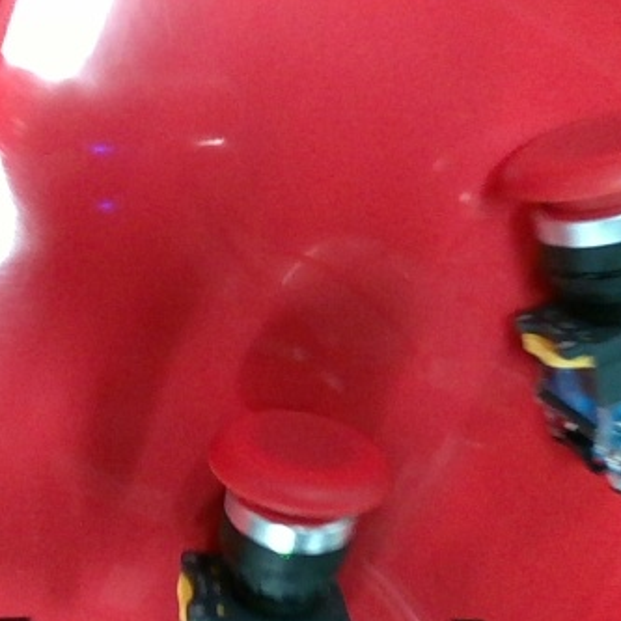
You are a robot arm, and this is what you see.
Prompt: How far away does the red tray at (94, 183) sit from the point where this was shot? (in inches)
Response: The red tray at (94, 183) sits about 5.7 inches away.

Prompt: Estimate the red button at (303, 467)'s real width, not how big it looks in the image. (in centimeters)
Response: It measures about 3.7 centimeters.

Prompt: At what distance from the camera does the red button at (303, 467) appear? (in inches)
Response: About 5.7 inches.

